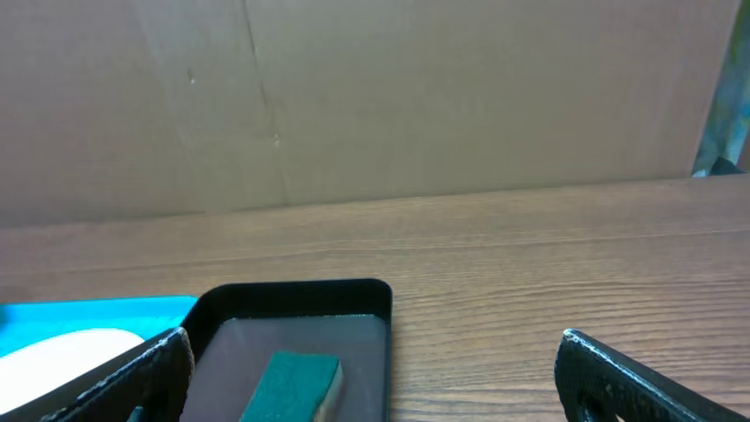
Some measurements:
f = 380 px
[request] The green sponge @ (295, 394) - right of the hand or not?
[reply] no
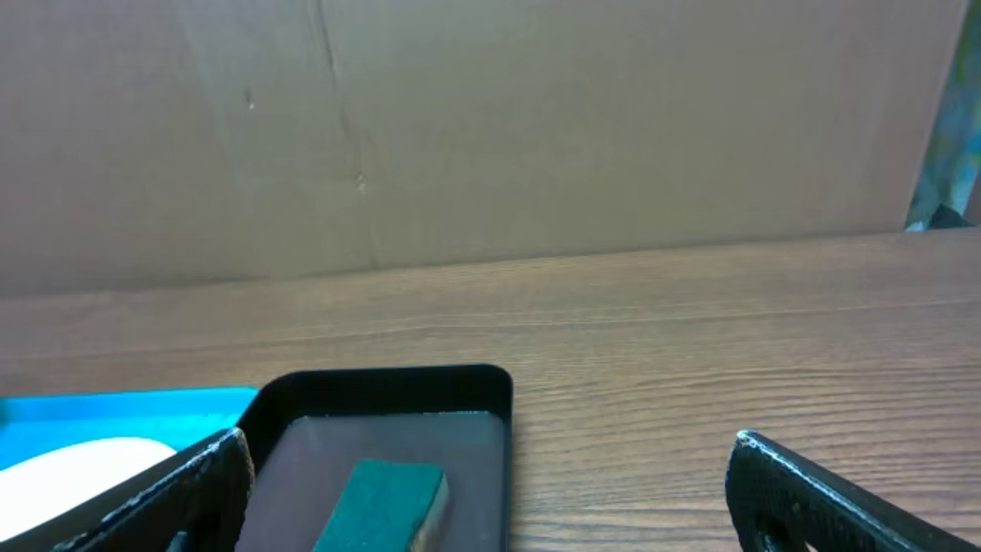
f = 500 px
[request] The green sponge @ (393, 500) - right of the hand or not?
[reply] no
